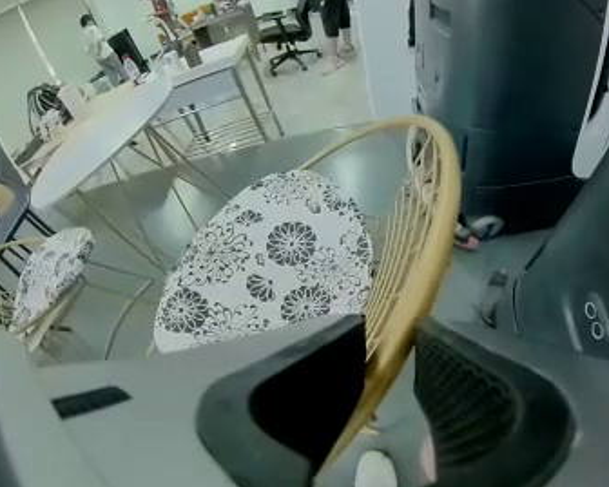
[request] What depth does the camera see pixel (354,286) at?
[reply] approximately 16.2 inches
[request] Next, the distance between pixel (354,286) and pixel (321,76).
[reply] approximately 104.6 inches
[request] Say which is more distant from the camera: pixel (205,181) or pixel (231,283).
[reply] pixel (205,181)
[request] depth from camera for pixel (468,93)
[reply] approximately 18.3 inches
